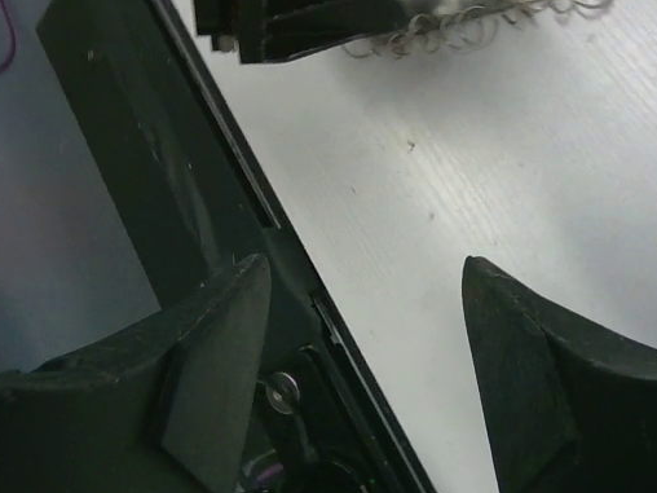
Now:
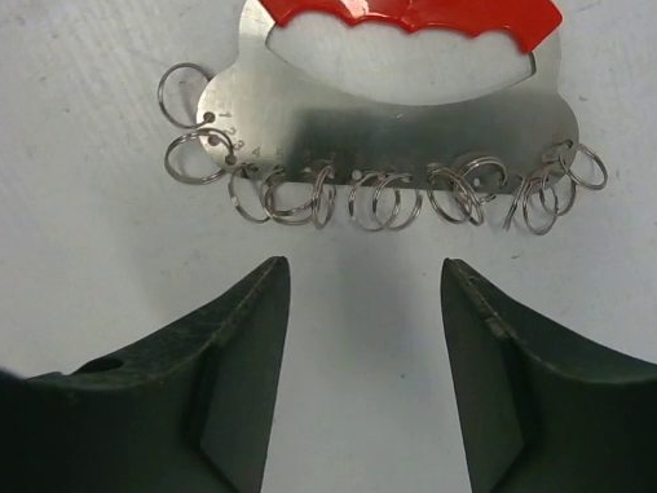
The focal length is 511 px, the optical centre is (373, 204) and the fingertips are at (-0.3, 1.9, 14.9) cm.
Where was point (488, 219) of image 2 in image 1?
[552, 16]
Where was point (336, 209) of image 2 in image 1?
[440, 44]
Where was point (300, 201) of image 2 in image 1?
[416, 46]
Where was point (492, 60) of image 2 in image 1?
out of view
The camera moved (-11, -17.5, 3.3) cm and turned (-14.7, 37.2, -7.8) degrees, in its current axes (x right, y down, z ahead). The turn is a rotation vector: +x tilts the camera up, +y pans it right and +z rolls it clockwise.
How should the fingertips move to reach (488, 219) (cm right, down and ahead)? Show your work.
Same point in image 1: (552, 16)
Lens distortion: small
Corrected for the turn = (552, 16) rotated by (14.7, -37.2, 7.8) degrees = (245, -141)
Parallax in y = -141 − 219 = -360 px
Pixels from centre = -141 − 204 = -345 px
Depth = (focal length × move down − pixels from centre × move ahead) / parallax = (511 × (-17.5) − (-345) × 3.3) / (-360) = (-8942.5 − (-1138.5)) / (-360) = -7804 / (-360) = 21.7 cm
Right of the camera = (x − centre x) × depth / focal length = (488 − 373) × 21.7 / 511 = 4.9 cm
Down from the camera = (y − centre y) × depth / focal length = (219 − 204) × 21.7 / 511 = 0.6 cm
Offset = (right, down, depth) − fingertips = (4.9, 0.6, 21.7) − (-0.3, 1.9, 14.9) = (5.2, -1.3, 6.8) cm
If I closed now, would that point be between the fingertips? no
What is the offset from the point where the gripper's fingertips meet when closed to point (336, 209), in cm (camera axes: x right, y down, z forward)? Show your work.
Same point in image 1: (440, 44)
Lens distortion: small
Corrected for the turn = (440, 44) rotated by (14.7, -37.2, 7.8) degrees = (106, -168)
Parallax in y = -168 − 209 = -377 px
Pixels from centre = -168 − 204 = -372 px
Depth = (focal length × move down − pixels from centre × move ahead) / parallax = (511 × (-17.5) − (-372) × 3.3) / (-377) = (-8942.5 − (-1227.6)) / (-377) = -7714.9 / (-377) = 20.5 cm
Right of the camera = (x − centre x) × depth / focal length = (336 − 373) × 20.5 / 511 = -1.5 cm
Down from the camera = (y − centre y) × depth / focal length = (209 − 204) × 20.5 / 511 = 0.2 cm
Offset = (right, down, depth) − fingertips = (-1.5, 0.2, 20.5) − (-0.3, 1.9, 14.9) = (-1.2, -1.7, 5.6) cm
If I closed now, would that point be between the fingertips? no
